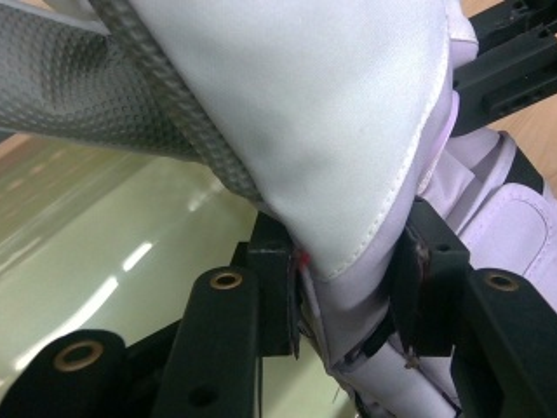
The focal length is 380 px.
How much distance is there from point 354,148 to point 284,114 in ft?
0.049

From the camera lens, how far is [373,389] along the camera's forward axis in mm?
98

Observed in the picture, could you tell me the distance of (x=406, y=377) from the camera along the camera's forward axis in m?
0.094

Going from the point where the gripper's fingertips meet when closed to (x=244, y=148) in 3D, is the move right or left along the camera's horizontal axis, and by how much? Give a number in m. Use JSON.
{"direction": "left", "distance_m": 0.025}

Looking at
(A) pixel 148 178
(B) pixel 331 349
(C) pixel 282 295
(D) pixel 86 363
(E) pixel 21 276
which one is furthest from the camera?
(A) pixel 148 178

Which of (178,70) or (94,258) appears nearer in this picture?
(178,70)

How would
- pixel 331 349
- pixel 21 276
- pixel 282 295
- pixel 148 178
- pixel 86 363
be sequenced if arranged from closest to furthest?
pixel 86 363, pixel 282 295, pixel 331 349, pixel 21 276, pixel 148 178

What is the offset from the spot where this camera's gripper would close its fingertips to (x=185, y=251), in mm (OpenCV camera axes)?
(-85, 24, 166)

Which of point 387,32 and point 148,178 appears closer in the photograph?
point 387,32

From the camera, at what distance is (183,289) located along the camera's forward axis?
0.881 ft

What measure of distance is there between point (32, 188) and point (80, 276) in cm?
7.4

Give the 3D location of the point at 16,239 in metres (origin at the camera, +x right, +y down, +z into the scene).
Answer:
(-0.175, 0.020, 0.264)

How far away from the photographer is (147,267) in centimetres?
27.0

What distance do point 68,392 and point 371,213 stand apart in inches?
2.29

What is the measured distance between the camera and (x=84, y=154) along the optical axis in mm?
292

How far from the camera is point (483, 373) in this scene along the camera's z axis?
65 millimetres

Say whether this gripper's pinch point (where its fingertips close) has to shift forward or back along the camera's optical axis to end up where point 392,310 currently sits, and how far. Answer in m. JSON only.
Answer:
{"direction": "back", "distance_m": 0.022}

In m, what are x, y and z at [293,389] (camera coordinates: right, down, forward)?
(0.010, 0.121, 0.252)

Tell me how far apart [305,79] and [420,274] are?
0.141 feet

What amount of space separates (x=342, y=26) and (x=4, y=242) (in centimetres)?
28.1

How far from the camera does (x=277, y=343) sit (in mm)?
80

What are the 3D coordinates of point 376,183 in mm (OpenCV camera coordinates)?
(20, -5, 75)

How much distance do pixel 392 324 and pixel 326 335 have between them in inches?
0.68

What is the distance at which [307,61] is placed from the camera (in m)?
0.062

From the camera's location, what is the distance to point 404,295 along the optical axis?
8.1 centimetres

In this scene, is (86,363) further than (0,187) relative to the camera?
No

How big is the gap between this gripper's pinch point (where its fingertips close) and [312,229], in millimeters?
37
